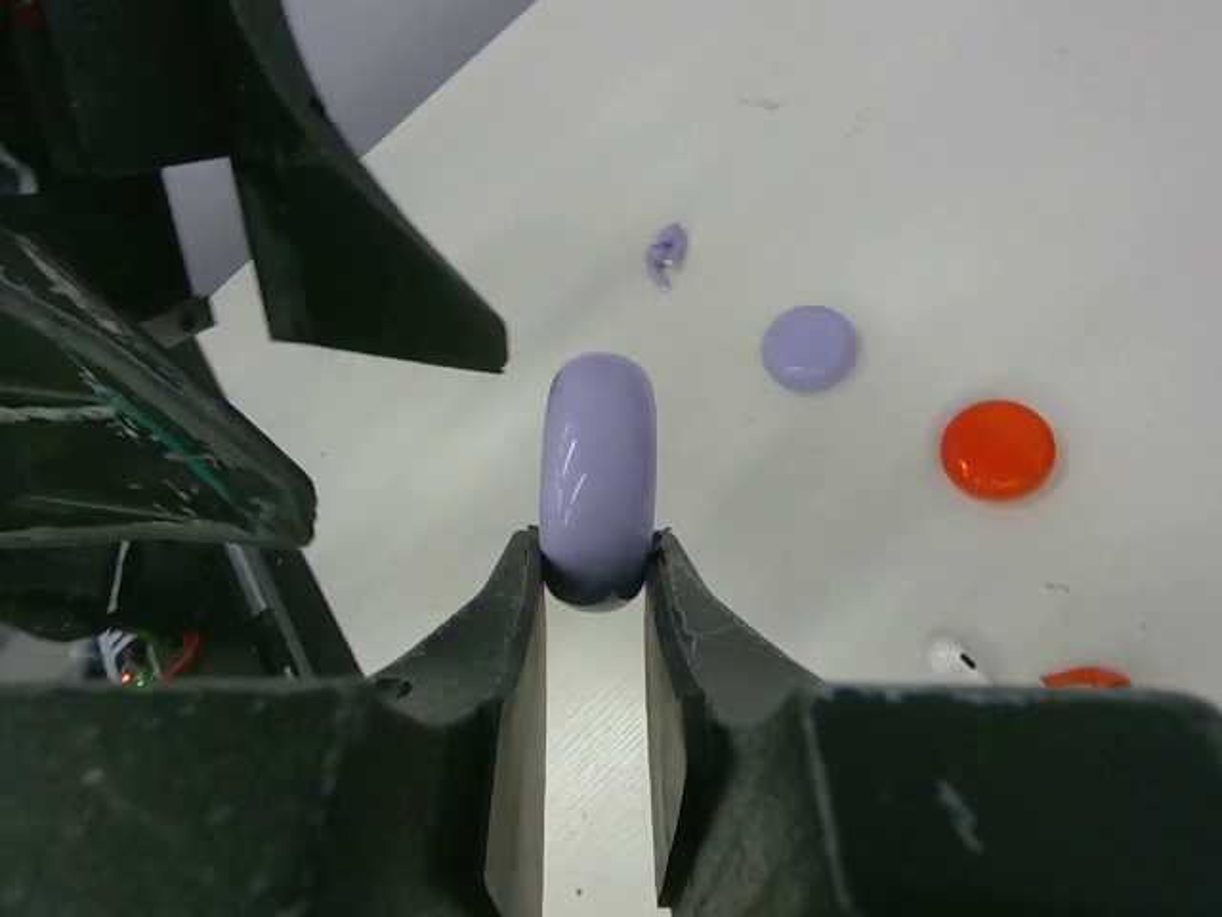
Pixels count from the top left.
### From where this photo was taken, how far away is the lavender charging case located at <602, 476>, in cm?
Approx. 12.1 centimeters

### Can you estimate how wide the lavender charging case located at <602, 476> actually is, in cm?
Approx. 1.9 centimeters

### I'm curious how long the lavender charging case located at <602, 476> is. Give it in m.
Approx. 0.044 meters

